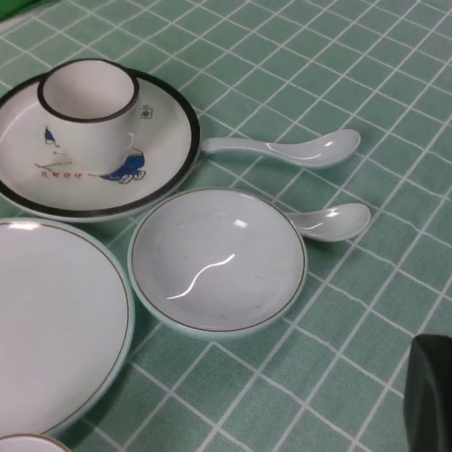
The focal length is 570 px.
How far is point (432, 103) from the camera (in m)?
0.60
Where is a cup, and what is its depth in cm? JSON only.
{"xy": [87, 91], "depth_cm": 45.8}
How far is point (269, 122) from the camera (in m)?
0.56
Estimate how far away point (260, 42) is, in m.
0.64
